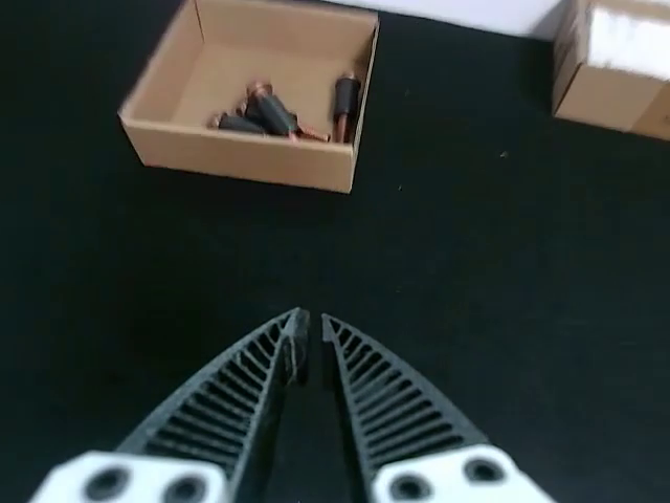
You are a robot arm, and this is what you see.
From the camera, how far is the spot at pixel 630,401 in cm? A rough figure will do.
30
Which has the larger distance to the camera, the spot at pixel 570,249 or the spot at pixel 41,87?
spot at pixel 41,87
depth of the spot at pixel 573,262
Answer in cm. A rough figure will do.
35
How much distance separates the camera from the spot at pixel 542,285 in cm? A rough figure will do.
34
Please tell me the depth of the spot at pixel 156,203 as seen from the camera. Answer in cm. A rough figure will do.
35
Find the distance between the spot at pixel 241,430 and the camera. Answer in cm. A rough figure will do.
9
